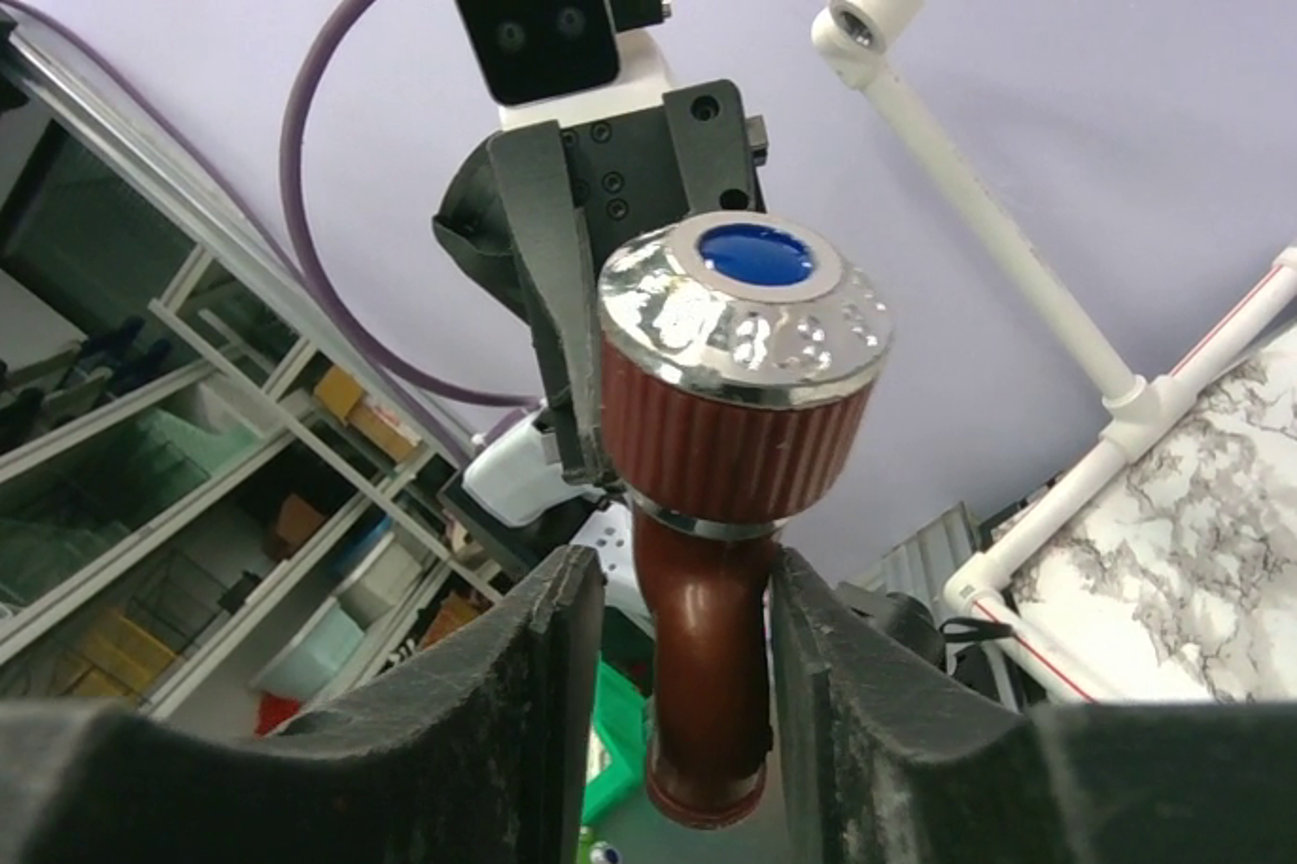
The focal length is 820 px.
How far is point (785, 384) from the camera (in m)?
0.10
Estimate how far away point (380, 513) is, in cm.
277.5
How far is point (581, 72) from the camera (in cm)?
24.9
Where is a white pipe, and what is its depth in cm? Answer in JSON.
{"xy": [1071, 331], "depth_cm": 58.5}
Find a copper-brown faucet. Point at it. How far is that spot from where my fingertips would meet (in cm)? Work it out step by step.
Where the fingertips would meet: pixel (683, 562), depth ≈ 14.9 cm
Copper-brown faucet: pixel (743, 354), depth ≈ 9.6 cm
Forward = object depth − fingertip depth = 9.6 − 14.9 = -5.3 cm
Right of the fingertips ≈ 0.9 cm
Down from the fingertips ≈ -3.1 cm
Total distance = √(forward² + right² + down²) = √((-5.3)² + 0.9² + (-3.1)²) = 6.2 cm
